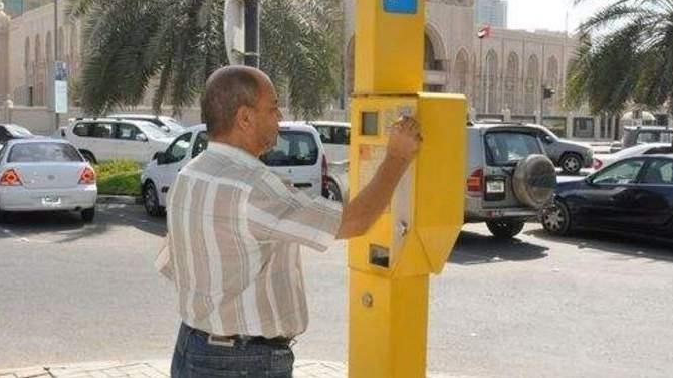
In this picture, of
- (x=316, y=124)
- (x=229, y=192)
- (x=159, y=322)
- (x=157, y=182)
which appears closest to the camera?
(x=229, y=192)

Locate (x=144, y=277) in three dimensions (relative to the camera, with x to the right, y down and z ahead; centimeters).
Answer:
(-207, 96, 997)

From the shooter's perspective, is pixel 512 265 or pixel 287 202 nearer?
pixel 287 202

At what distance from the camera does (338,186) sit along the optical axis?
16.9 m

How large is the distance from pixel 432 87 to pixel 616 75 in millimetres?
46082

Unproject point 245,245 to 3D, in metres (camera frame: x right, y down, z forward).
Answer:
(-0.26, 0.16, 2.66)

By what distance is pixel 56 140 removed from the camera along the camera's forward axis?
15747 mm

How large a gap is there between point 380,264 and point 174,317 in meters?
4.86

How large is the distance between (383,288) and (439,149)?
24.0 inches

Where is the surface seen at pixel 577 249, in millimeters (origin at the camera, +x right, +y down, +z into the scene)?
(3373, 852, 12994)

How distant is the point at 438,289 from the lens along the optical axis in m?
9.61

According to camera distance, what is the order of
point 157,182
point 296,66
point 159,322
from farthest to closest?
1. point 296,66
2. point 157,182
3. point 159,322

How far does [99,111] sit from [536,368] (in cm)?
1467

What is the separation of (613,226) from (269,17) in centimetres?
854

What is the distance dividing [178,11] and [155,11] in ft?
1.70

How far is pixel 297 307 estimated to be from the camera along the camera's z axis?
2.77 m

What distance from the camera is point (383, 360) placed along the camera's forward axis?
11.9 ft

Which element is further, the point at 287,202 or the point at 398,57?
the point at 398,57

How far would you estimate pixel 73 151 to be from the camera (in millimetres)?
15568

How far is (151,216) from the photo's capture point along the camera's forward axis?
16.0m

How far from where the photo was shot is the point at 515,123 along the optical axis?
13923 millimetres

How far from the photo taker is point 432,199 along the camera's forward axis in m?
3.38

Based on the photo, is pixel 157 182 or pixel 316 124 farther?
pixel 316 124
